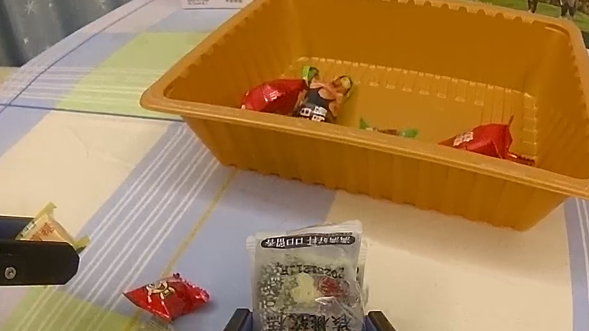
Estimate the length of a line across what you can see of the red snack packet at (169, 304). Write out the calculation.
Physical size ~ 2.0 cm
Endpoints: (160, 280), (175, 318)
Apparent size = sqrt((175 - 160)**2 + (318 - 280)**2) = 41 px
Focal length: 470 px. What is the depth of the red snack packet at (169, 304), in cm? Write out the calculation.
Depth = focal length * physical size / apparent size = 470 * 2.0 / 41 = 22.9 cm
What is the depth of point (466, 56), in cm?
35.9
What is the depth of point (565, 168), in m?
0.24
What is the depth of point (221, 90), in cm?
32.6
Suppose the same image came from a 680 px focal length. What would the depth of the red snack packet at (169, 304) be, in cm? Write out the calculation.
Depth = focal length * physical size / apparent size = 680 * 2.0 / 41 = 33.2 cm
